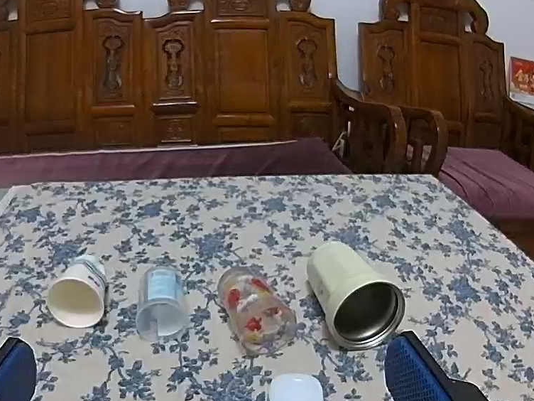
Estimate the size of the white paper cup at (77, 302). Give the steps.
True span: about 8.9 cm
Edge pixels: (77, 257), (77, 328)
Apparent span = 328 - 257 = 71 px
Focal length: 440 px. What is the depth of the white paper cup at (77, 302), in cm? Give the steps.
Depth = focal length * true span / apparent span = 440 * 8.9 / 71 = 55.2 cm
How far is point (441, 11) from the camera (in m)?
1.45
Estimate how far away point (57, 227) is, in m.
0.74
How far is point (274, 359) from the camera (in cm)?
46.4
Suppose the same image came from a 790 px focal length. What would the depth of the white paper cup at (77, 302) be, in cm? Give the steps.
Depth = focal length * true span / apparent span = 790 * 8.9 / 71 = 99.0 cm
